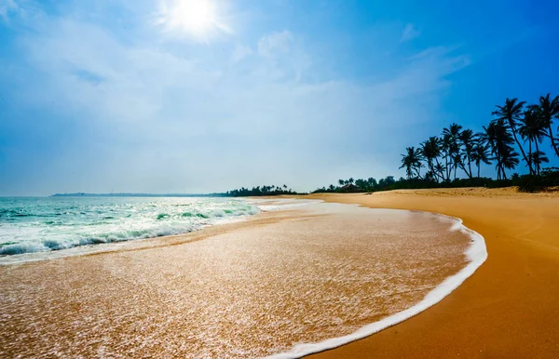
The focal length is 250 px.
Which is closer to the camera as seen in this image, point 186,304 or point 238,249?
point 186,304

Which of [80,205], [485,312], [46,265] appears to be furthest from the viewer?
[80,205]

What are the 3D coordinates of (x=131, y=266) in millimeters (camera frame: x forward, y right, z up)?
(4180, -2500, -1475)

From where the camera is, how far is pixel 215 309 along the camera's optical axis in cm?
243

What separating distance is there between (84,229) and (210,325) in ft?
31.8

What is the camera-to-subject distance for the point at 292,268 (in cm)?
374

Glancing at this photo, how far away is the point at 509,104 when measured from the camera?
39.6m

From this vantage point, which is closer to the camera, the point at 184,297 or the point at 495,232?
the point at 184,297

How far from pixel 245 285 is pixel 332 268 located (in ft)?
4.38

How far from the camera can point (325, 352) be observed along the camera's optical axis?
1.77 meters

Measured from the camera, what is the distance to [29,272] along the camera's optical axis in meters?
4.07

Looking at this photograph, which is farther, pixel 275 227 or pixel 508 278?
pixel 275 227

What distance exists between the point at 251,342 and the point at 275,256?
2650mm

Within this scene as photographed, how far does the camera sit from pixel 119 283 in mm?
3334

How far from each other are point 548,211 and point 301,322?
11904mm

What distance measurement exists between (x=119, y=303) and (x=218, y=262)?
1685 millimetres

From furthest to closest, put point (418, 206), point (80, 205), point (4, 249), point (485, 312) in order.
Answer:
point (80, 205), point (418, 206), point (4, 249), point (485, 312)

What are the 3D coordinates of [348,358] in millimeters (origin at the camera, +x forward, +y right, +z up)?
(1708, 480, -1241)

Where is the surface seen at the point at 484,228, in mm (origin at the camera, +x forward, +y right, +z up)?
(6750, 5618, -1338)

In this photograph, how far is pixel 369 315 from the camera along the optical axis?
224 centimetres

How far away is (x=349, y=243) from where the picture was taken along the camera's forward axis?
5.38 m

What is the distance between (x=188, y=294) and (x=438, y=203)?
60.7 feet

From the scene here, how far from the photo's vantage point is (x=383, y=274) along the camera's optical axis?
3.29 metres
